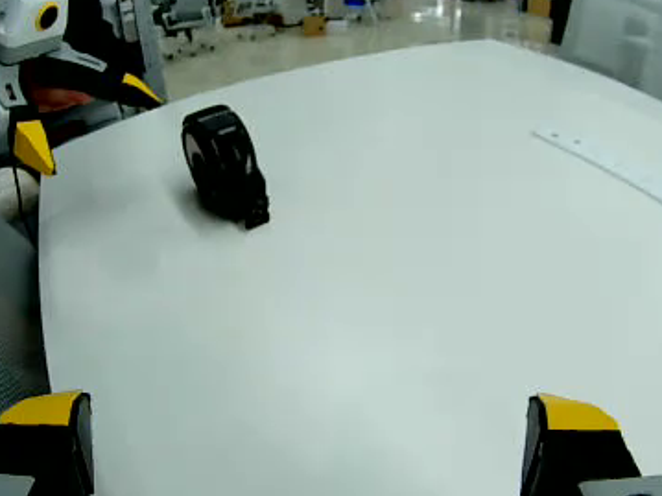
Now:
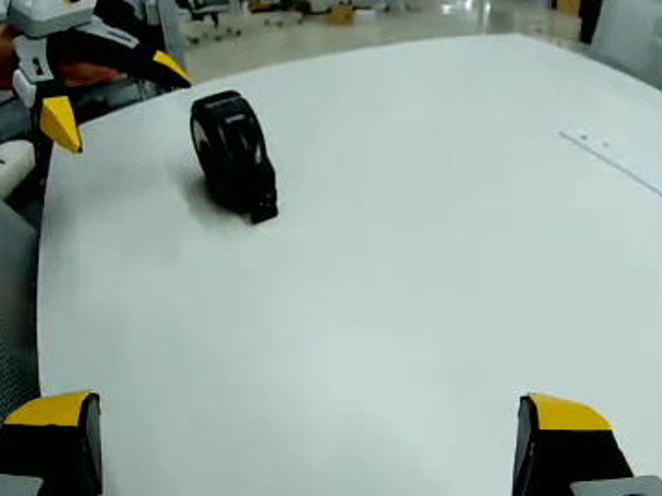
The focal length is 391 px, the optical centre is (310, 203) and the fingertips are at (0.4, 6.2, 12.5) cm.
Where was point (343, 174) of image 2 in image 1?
[330, 181]
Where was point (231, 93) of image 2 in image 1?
[221, 106]
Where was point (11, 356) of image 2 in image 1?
[17, 373]
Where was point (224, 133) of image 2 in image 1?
[216, 145]
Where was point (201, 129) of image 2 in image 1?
[194, 142]
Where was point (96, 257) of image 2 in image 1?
[92, 267]
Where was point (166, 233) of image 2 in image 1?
[160, 242]
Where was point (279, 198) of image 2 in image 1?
[270, 205]
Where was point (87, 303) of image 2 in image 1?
[84, 313]
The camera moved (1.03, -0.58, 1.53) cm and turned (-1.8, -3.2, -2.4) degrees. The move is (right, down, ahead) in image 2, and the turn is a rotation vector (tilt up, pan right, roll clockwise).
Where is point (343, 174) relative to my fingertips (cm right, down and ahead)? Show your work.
In image 1: (330, 181)
Lens distortion: small
Corrected for the turn = (330, 181) rotated by (1.8, 3.2, 2.4) degrees = (353, 170)
Shift in x = 353 - 343 = 10 px
Pixels from centre = 353 - 310 = 43 px
Depth = (focal length * move right - pixels from centre * move ahead) / shift = (391 * 1.03 - 43 * 1.53) / 10 = (402.73 - 65.79) / 10 = 336.94 / 10 = 33.7 cm
Right of the camera = (x - centre x) * depth / focal length = (343 - 310) * 33.7 / 391 = 2.8 cm
Down from the camera = (y - centre y) * depth / focal length = (174 - 203) * 33.7 / 391 = -2.5 cm
From the fingertips = (right, down, depth) - fingertips = (2.8, -2.5, 33.7) - (0.4, 6.2, 12.5) = (2.4, -8.7, 21.2) cm
Between the fingers? no
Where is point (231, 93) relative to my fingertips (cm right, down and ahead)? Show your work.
In image 1: (221, 106)
Lens distortion: small
Corrected for the turn = (221, 106) rotated by (1.8, 3.2, 2.4) degrees = (247, 91)
Shift in x = 247 - 231 = 16 px
Pixels from centre = 247 - 310 = -63 px
Depth = (focal length * move right - pixels from centre * move ahead) / shift = (391 * 1.03 - (-63) * 1.53) / 16 = (402.73 - (-96.39)) / 16 = 499.12 / 16 = 31.2 cm
Right of the camera ≈ -6.6 cm
Down from the camera ≈ -9.2 cm
From the fingertips = (right, down, depth) - fingertips = (-6.6, -9.2, 31.2) - (0.4, 6.2, 12.5) = (-7.0, -15.4, 18.7) cm
Between the fingers? no
